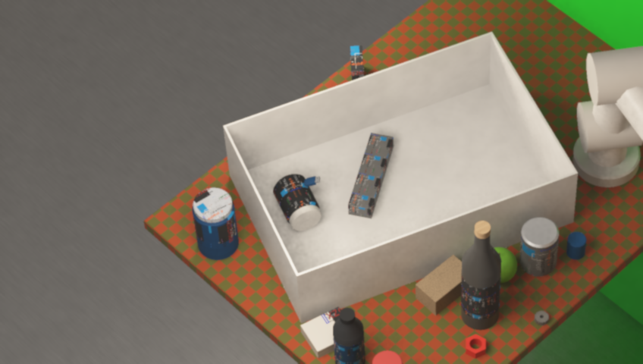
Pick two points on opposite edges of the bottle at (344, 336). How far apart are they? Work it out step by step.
Actual size ≈ 5.8 cm
Opposite edges: (333, 337), (363, 335)
Size in the image = √((363 - 333)² + (337 - 335)²) = 30 px
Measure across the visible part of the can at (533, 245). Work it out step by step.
Actual size ≈ 7.2 cm
Opposite edges: (521, 245), (557, 247)
Size in the image = √((557 - 521)² + (247 - 245)²) = 36 px
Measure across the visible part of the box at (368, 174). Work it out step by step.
Actual size ≈ 5.2 cm
Opposite edges: (359, 171), (383, 179)
Size in the image = √((383 - 359)² + (179 - 171)²) = 25 px
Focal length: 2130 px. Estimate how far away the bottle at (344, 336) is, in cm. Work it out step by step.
Distance from the camera = focal length × actual size / size in the image = 2130 × 5.8 / 30 = 411.8 cm
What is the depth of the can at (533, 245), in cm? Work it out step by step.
Distance from the camera = focal length × actual size / size in the image = 2130 × 7.2 / 36 = 426.0 cm
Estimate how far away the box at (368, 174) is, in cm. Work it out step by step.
Distance from the camera = focal length × actual size / size in the image = 2130 × 5.2 / 25 = 443.0 cm
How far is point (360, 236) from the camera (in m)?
4.352
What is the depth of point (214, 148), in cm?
566.6
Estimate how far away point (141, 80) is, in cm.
581.3
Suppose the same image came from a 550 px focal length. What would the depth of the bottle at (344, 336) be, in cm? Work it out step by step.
Distance from the camera = focal length × actual size / size in the image = 550 × 5.8 / 30 = 106.3 cm
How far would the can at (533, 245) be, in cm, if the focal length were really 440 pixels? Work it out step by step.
Distance from the camera = focal length × actual size / size in the image = 440 × 7.2 / 36 = 88.0 cm
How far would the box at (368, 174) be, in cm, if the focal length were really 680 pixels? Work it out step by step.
Distance from the camera = focal length × actual size / size in the image = 680 × 5.2 / 25 = 141.4 cm
